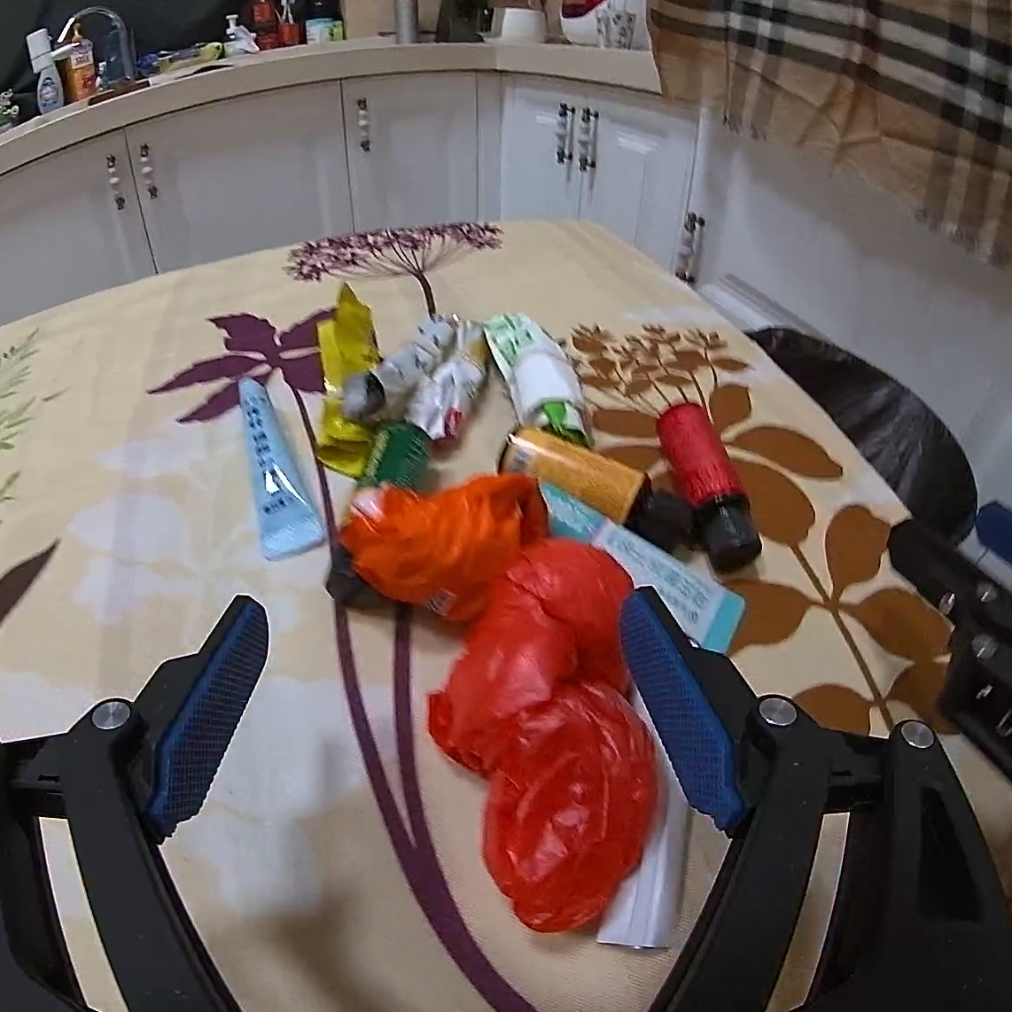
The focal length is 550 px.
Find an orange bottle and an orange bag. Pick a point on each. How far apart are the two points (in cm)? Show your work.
Orange bottle: pixel (581, 477), depth ≈ 18.1 cm
Orange bag: pixel (444, 539), depth ≈ 14.4 cm
Difference across the image ≈ 4.9 cm
Depth difference = 18.1 - 14.4 = 3.7 cm
Total distance = √(difference across the image² + depth difference²) = √(4.9² + 3.7²) = 6.1 cm
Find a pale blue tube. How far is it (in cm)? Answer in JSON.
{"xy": [276, 470], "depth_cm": 20.1}
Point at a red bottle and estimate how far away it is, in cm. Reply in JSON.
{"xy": [701, 470], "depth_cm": 18.2}
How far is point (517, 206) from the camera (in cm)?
109.8
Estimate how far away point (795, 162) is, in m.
0.460
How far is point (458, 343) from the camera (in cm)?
26.1
